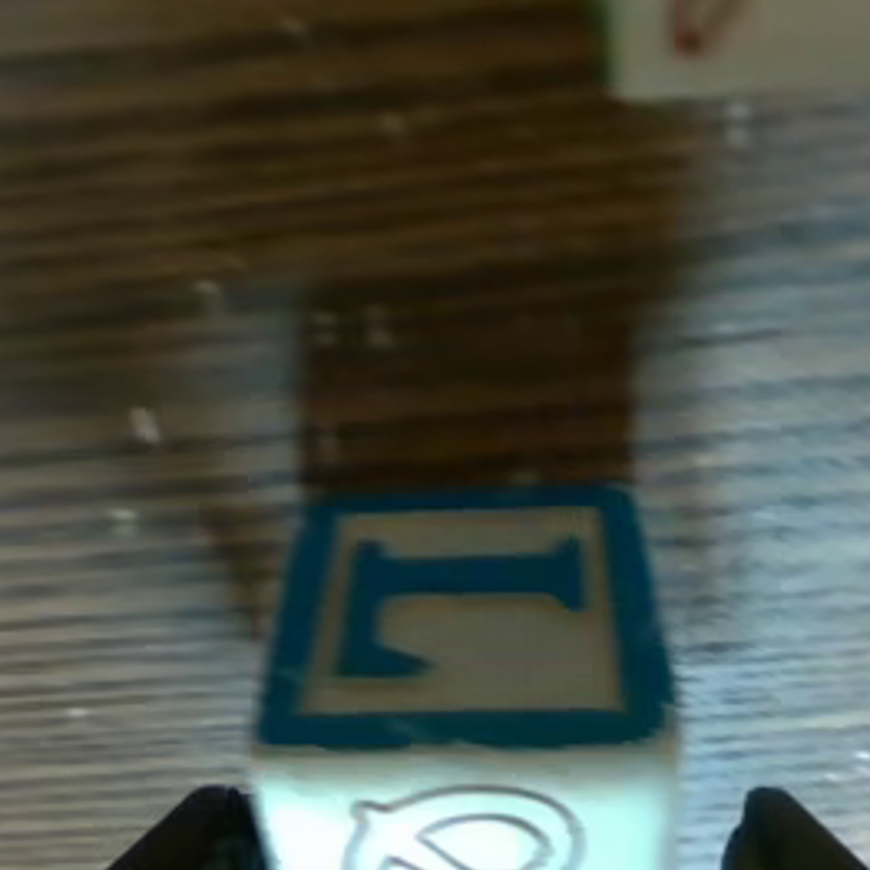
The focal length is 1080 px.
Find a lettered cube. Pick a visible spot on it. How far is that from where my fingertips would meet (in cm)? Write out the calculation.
Where the fingertips would meet: pixel (456, 848), depth ~ 9.5 cm
Lettered cube: pixel (468, 719), depth ~ 7.6 cm
Forward = object depth - fingertip depth = 7.6 - 9.5 = -1.9 cm
Right of the fingertips ~ 0.1 cm
Down from the fingertips ~ -1.6 cm
Straight-line distance = sqrt(forward**2 + right**2 + down**2) = sqrt((-1.9)**2 + 0.1**2 + (-1.6)**2) = 2.5 cm
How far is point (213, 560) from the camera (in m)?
0.101
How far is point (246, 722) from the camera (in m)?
0.113
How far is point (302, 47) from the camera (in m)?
0.075
